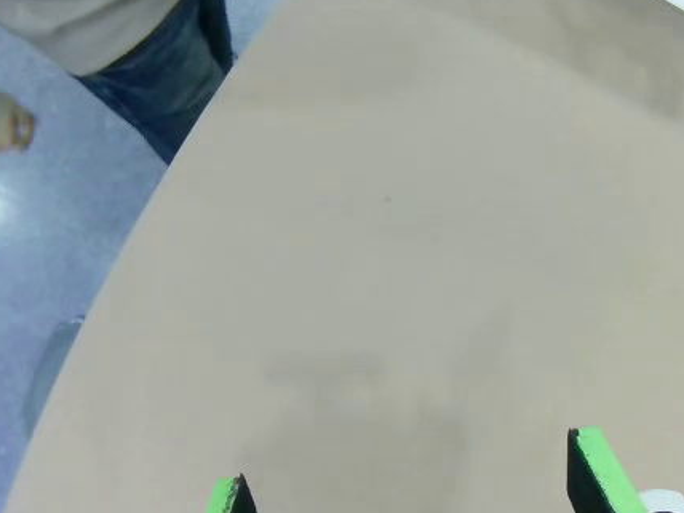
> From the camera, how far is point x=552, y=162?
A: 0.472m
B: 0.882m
A
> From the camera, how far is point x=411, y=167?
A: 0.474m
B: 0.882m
A
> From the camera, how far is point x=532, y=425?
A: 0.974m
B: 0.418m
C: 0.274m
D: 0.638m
B
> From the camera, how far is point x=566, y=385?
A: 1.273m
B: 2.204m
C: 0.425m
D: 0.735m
C
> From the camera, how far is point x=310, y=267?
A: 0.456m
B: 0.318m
A
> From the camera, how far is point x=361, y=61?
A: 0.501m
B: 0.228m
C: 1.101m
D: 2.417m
A
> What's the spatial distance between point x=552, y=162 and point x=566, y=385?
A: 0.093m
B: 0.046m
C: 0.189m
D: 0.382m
C
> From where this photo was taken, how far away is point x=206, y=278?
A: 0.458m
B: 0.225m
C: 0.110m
A
